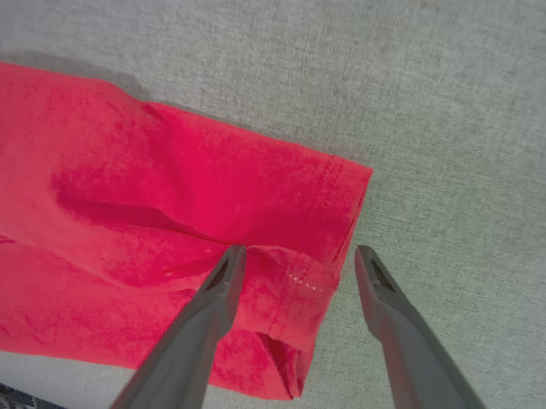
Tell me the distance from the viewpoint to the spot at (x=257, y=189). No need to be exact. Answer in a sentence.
The camera is separated from the spot at (x=257, y=189) by 4 inches.
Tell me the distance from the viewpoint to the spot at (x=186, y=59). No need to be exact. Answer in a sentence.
The camera is separated from the spot at (x=186, y=59) by 5 inches.
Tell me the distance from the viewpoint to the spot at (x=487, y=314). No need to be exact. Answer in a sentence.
The camera is separated from the spot at (x=487, y=314) by 5 inches.
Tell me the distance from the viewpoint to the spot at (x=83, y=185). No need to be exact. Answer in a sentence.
The camera is separated from the spot at (x=83, y=185) by 4 inches.
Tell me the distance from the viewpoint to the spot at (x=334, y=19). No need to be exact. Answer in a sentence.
The camera is separated from the spot at (x=334, y=19) by 4 inches.
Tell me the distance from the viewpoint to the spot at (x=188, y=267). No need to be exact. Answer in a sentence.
The camera is separated from the spot at (x=188, y=267) by 5 inches.
